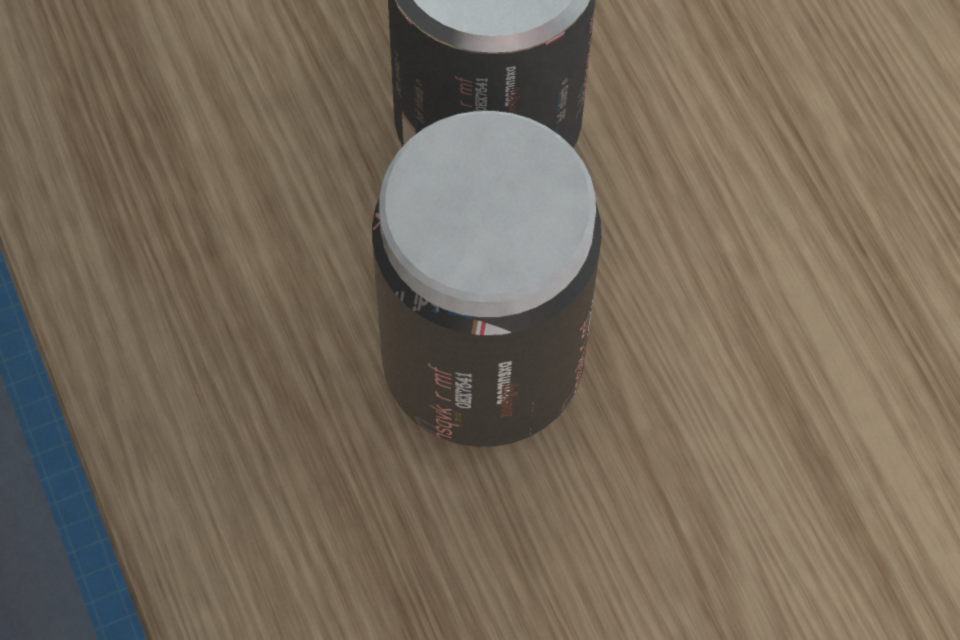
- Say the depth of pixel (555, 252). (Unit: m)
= 0.640
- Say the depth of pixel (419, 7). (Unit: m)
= 0.694
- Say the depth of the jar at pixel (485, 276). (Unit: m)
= 0.637
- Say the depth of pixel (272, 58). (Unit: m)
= 0.814
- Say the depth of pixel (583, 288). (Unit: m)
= 0.657
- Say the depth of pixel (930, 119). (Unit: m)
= 0.805
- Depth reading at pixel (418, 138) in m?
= 0.657
